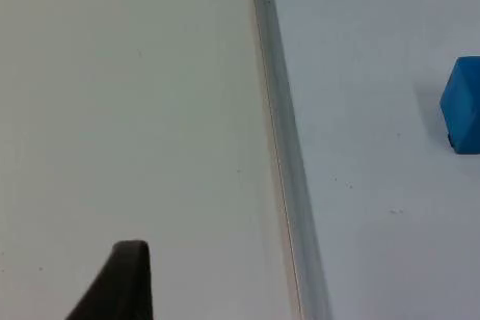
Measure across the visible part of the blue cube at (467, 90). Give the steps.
Actual size ≈ 6.7 cm
Edge pixels: (467, 56), (467, 154)
Size in the image = 154 - 56 = 98 px
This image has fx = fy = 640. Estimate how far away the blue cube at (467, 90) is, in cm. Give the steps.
Depth = focal length * actual size / size in the image = 640 * 6.7 / 98 = 43.8 cm
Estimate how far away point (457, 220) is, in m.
0.42
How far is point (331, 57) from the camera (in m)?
0.52
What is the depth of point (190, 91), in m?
0.50
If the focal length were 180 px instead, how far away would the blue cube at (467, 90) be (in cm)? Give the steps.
Depth = focal length * actual size / size in the image = 180 * 6.7 / 98 = 12.3 cm
